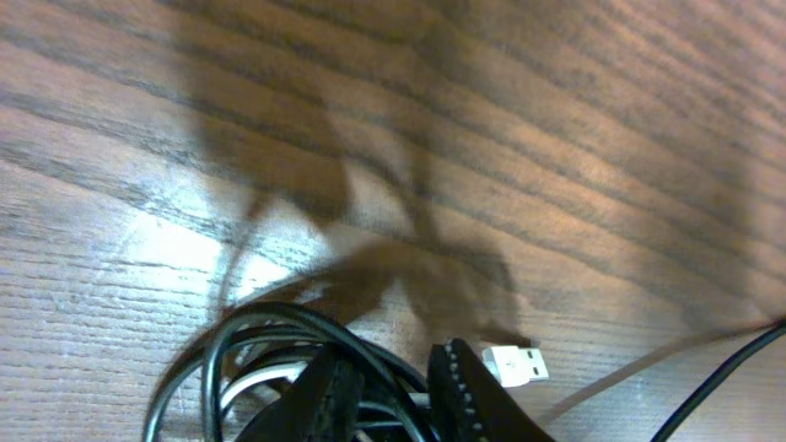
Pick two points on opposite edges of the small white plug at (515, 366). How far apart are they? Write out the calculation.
Actual span ~ 1.4 cm
Edge pixels: (511, 346), (519, 384)
Span in pixels = sqrt((519 - 511)**2 + (384 - 346)**2) = 39 px
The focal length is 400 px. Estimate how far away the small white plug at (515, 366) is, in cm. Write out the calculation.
Distance = focal length * actual span / span in pixels = 400 * 1.4 / 39 = 14.4 cm
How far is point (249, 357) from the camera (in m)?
0.12
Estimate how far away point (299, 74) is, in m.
0.10
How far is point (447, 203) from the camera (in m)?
0.12
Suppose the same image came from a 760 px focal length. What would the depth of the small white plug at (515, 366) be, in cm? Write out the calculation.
Distance = focal length * actual span / span in pixels = 760 * 1.4 / 39 = 27.3 cm
